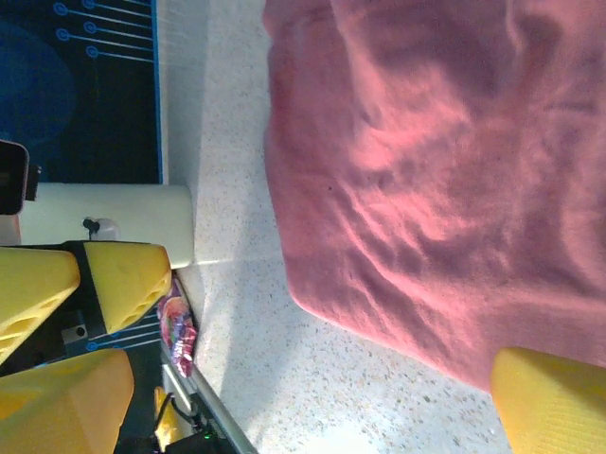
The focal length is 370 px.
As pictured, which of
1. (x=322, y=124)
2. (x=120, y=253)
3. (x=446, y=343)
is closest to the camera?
(x=446, y=343)

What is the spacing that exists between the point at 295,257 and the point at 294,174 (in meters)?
0.060

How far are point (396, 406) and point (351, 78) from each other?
198 millimetres

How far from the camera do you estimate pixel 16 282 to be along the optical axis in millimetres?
139

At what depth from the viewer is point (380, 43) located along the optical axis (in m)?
0.166

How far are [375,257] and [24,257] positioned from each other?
16.2 cm

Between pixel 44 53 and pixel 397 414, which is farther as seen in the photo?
pixel 44 53

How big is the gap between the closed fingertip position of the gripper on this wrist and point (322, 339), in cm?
20.0

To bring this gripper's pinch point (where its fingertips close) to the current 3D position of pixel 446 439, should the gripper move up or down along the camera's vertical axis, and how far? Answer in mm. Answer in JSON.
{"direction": "down", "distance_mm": 79}

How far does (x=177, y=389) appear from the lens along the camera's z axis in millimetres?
669

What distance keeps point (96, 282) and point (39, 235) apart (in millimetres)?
266

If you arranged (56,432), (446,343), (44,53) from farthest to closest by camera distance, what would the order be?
1. (44,53)
2. (446,343)
3. (56,432)

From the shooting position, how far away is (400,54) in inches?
6.32

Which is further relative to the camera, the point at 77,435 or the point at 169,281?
the point at 169,281

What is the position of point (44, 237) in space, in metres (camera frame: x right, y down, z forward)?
(-0.296, 0.008, 0.418)

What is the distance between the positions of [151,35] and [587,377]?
0.760 m

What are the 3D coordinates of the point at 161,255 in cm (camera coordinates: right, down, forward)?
(-8.0, 1.4, 20.8)

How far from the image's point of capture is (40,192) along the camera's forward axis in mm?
421

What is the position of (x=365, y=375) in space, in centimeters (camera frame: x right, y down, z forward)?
(4.1, 9.7, 24.9)

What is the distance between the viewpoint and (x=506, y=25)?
0.443 feet

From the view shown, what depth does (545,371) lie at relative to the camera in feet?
0.247

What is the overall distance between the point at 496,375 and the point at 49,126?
2.308ft

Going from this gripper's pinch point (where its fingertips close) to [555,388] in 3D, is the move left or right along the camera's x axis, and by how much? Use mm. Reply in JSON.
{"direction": "right", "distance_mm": 47}

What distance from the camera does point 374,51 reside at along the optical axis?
0.169m

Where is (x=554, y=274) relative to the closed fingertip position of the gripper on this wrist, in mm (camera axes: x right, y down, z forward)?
(88, -19, 39)

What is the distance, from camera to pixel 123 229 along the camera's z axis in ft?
1.539
